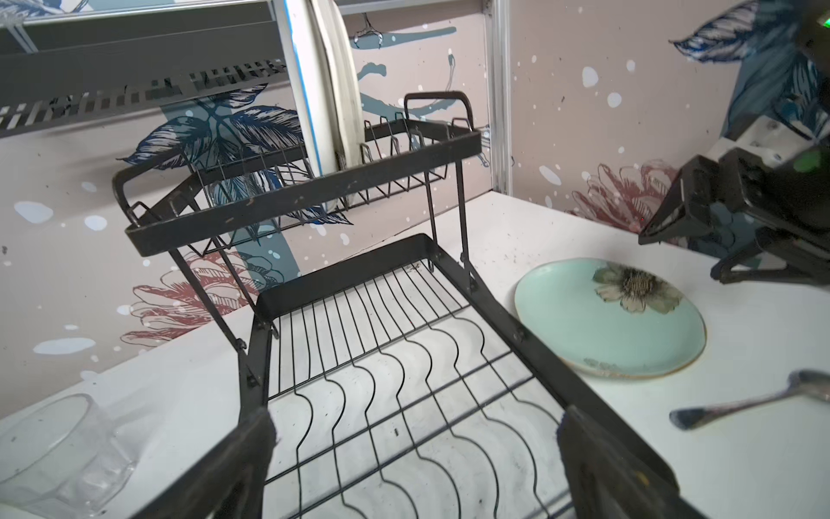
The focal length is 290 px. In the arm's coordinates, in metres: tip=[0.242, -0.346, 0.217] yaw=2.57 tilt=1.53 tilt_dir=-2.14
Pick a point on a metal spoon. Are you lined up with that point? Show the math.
Metal spoon: at (740, 405)
Spot straight below the gripper: below the picture
Offset right in the picture ≈ 0.275 m
Offset up in the picture ≈ 0.109 m
Picture right, in the arm's axes = (cos(yaw), sin(yaw)) = (cos(2.57), sin(2.57)) = (-0.841, 0.541)
Picture up, in the arm's axes = (-sin(yaw), cos(yaw)) = (-0.541, -0.841)
Move = offset right · picture right + offset up · picture up = 0.275 · (-0.841, 0.541) + 0.109 · (-0.541, -0.841) = (-0.290, 0.057) m
New position = tip + move = (0.242, -0.346) + (-0.290, 0.057) = (-0.048, -0.289) m
Distance to move = √((-0.290)² + 0.057²) = 0.296 m
Lined up (within 0.02 m)? 0.296 ≥ 0.02, so no
